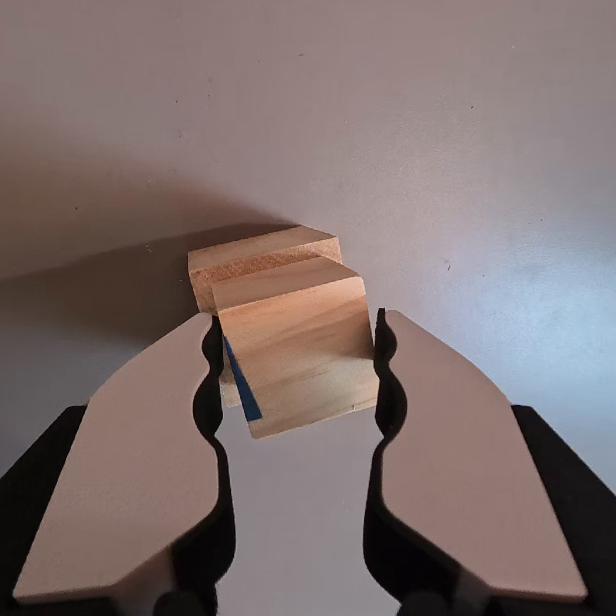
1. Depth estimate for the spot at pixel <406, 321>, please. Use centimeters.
About 12.1 cm
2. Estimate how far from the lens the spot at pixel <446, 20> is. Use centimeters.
About 20.3 cm
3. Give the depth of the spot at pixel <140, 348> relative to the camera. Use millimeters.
About 204 mm
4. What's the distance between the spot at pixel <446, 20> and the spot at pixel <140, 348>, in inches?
About 7.3 in
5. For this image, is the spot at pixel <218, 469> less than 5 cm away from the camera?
No
